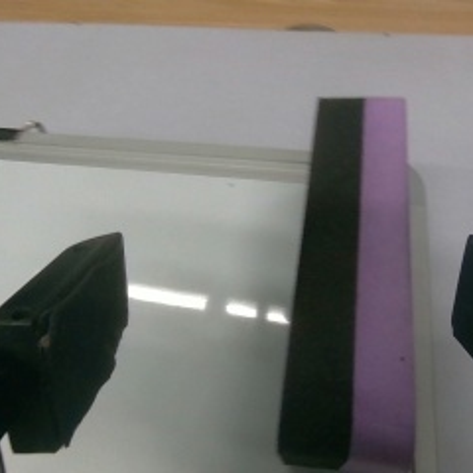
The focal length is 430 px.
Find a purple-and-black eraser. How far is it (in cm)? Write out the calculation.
Location: (353, 296)
Endpoints: (296, 285), (410, 285)
Span in the image = 410 - 296 = 114 px
Real span ≈ 2.8 cm
Depth = focal length × real span / span in the image = 430 × 2.8 / 114 = 10.6 cm
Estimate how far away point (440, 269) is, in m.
0.169
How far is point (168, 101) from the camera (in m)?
0.237
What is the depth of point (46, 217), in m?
0.189
